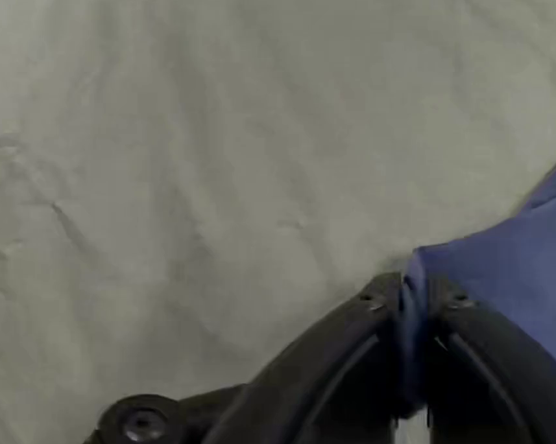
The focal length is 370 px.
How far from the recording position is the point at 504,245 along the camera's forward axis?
134 mm

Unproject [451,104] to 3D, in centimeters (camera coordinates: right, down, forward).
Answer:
(8.4, -5.6, 15.9)

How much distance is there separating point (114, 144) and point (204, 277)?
0.289ft

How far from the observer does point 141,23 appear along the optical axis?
0.224 meters

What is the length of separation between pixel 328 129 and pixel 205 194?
0.209 feet

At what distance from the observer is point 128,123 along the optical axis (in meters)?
0.189

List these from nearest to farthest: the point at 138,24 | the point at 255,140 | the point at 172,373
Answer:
the point at 172,373, the point at 255,140, the point at 138,24

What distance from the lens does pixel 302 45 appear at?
190mm

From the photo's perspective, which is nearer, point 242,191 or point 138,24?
point 242,191

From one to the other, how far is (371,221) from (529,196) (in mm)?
72

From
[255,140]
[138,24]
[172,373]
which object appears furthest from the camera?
[138,24]

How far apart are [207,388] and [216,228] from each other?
0.064 metres

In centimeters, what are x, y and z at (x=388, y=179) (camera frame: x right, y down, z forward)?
(4.7, -1.7, 15.2)

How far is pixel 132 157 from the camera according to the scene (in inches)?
7.11

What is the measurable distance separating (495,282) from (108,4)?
12.28 inches

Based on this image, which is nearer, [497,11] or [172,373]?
[172,373]

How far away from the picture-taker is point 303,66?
7.23 inches

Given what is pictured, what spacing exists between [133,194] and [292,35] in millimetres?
122

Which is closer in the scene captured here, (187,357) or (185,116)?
(187,357)

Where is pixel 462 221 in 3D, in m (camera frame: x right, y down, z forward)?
(0.074, 0.002, 0.139)

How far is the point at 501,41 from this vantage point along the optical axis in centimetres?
16.8

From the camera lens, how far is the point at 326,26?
19.4 centimetres

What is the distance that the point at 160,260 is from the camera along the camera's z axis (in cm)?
15.8
